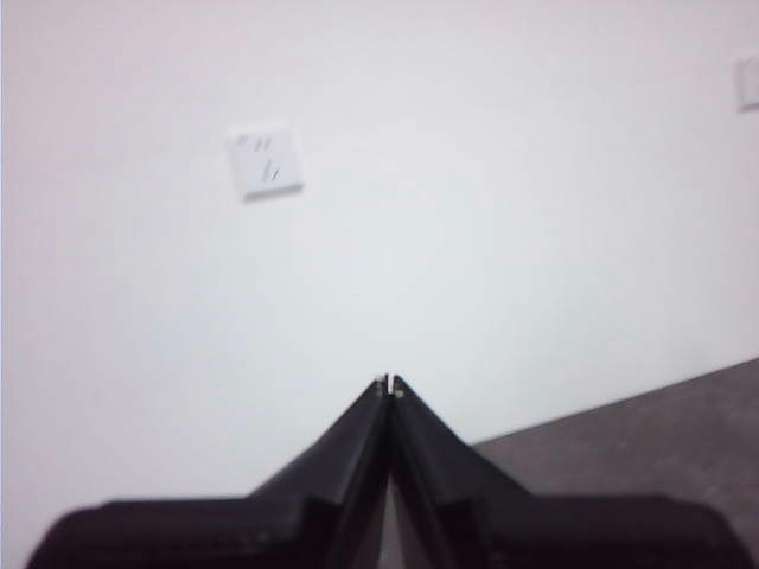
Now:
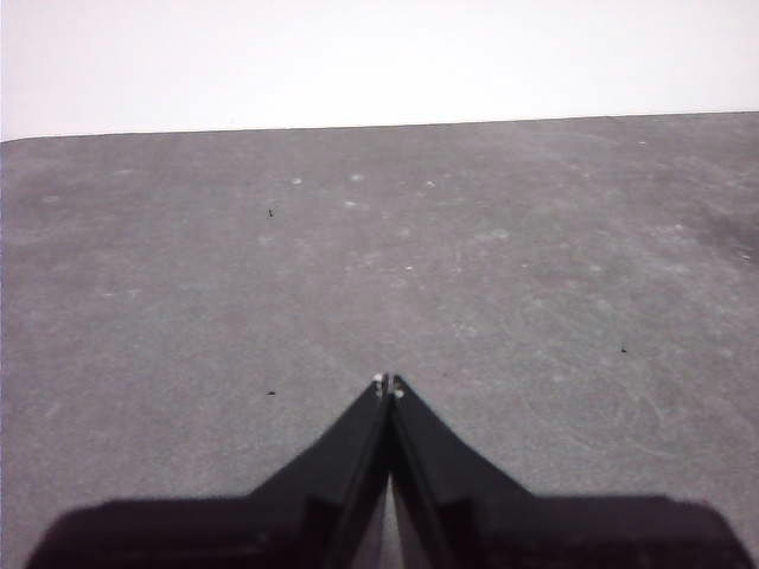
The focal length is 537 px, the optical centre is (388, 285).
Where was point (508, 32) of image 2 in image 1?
[472, 374]
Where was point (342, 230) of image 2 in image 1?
out of view
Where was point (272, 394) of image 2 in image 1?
out of view
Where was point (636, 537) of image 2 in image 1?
on the gripper
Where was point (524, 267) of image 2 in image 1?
out of view
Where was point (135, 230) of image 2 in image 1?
out of view
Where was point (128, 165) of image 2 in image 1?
out of view
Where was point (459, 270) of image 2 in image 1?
out of view
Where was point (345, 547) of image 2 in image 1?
on the gripper
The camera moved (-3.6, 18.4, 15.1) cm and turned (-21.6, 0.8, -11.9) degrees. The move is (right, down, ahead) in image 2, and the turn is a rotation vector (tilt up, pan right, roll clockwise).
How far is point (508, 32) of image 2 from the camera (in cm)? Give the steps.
Same point in image 1: (472, 374)
Lens distortion: small
Without the rotation = (472, 374) rotated by (21.6, -0.8, 11.9) degrees = (466, 185)
Parallax in y = 185 - 32 = 153 px
Pixels from centre = 185 - 285 = -100 px
Depth = (focal length · move down - pixels from centre · move ahead) / parallax = (537 · 18.4 - (-100) · 15.1) / 153 = (9880.8 - (-1510)) / 153 = 11390.8 / 153 = 74.4 cm
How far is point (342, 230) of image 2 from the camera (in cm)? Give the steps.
Same point in image 1: out of view, so can't triangulate
Depth ≈ 49.1 cm
